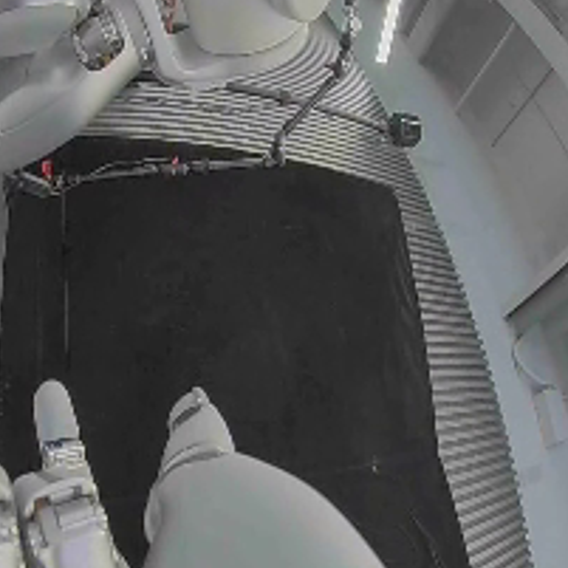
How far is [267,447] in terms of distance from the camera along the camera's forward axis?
0.797 meters

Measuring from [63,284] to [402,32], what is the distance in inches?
124.29

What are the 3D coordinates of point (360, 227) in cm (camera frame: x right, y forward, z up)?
(24.3, 124.5, 14.8)

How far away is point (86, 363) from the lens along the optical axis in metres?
0.679

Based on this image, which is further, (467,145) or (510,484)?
(467,145)

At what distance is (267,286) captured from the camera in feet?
3.150

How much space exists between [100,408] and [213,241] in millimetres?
428

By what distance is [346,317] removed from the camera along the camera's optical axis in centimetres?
105.3

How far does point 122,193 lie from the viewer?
872 millimetres

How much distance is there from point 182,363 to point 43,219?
414 millimetres

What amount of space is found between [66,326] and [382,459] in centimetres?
80.4

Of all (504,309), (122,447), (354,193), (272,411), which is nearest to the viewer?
(122,447)

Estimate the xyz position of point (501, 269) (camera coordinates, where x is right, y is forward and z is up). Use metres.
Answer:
(1.183, 1.992, 0.122)

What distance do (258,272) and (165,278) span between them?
23.8 cm

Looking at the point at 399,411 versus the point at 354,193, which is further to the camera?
the point at 354,193

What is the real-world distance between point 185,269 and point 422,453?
0.758 m

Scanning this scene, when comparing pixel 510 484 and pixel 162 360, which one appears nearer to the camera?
pixel 162 360

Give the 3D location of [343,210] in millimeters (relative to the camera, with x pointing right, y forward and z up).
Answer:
(189, 1239, 188)

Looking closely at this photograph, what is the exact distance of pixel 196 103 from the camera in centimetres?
107.9

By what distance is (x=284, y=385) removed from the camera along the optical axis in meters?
0.876

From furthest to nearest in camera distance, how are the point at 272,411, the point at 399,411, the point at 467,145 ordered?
the point at 467,145 > the point at 399,411 > the point at 272,411

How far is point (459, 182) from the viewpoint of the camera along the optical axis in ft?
7.209

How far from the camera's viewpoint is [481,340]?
1512 mm
